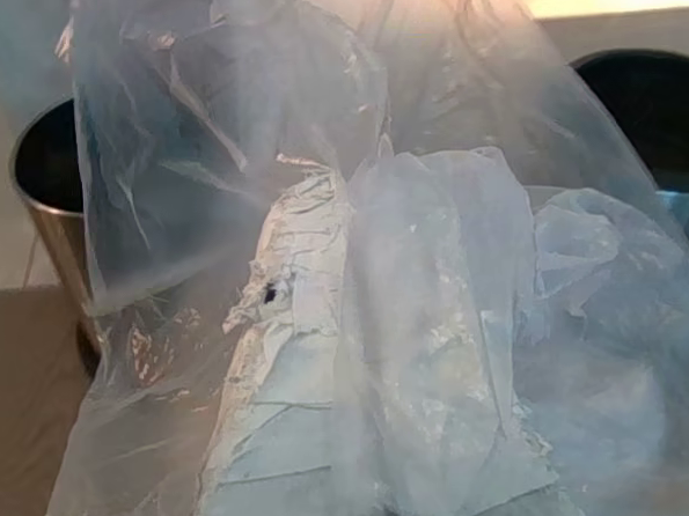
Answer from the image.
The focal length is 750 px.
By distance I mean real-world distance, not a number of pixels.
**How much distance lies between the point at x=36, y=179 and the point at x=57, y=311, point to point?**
Best guess: 278 millimeters.

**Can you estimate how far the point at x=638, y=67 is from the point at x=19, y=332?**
Roughly 783 millimeters.

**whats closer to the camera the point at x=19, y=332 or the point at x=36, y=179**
The point at x=36, y=179.

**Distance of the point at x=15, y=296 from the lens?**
I'd estimate 961 millimeters.

